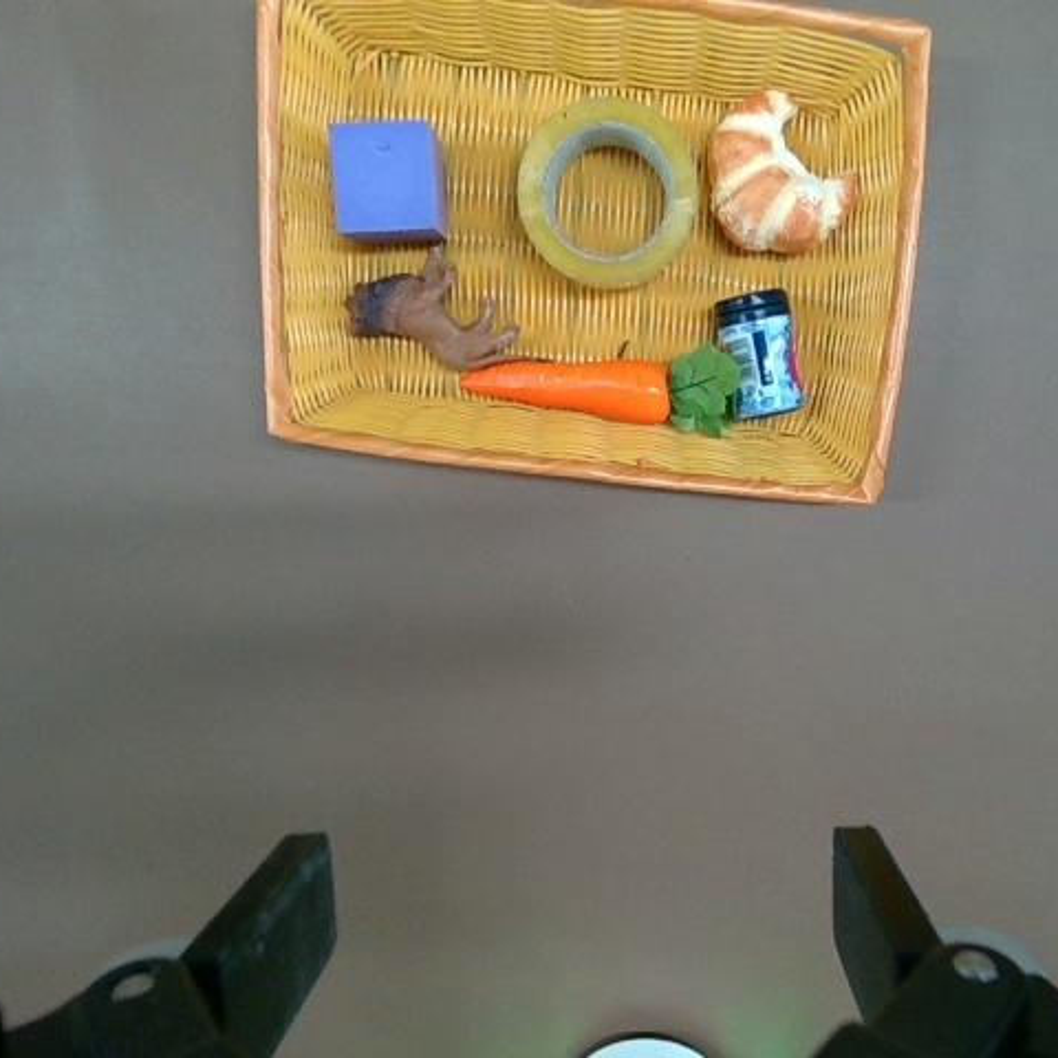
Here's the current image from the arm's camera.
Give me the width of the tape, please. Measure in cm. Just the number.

11.2

